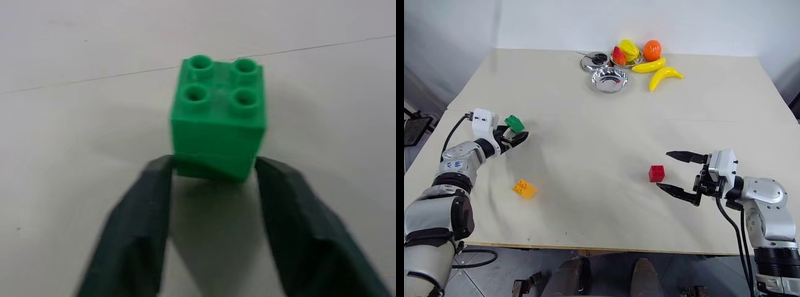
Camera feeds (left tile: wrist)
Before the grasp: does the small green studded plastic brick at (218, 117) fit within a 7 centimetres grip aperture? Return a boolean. True
